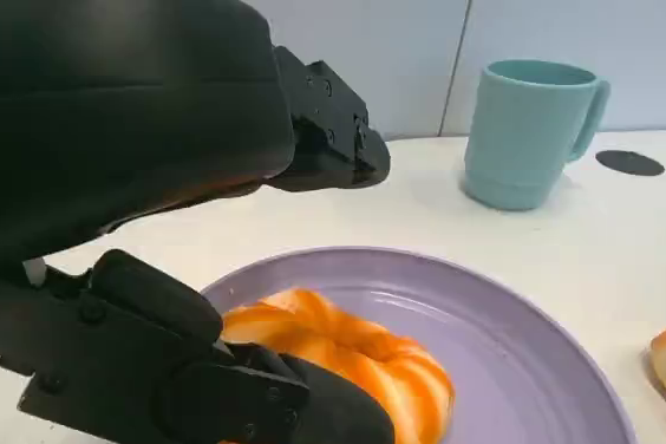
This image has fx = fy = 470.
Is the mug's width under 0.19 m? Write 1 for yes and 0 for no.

1

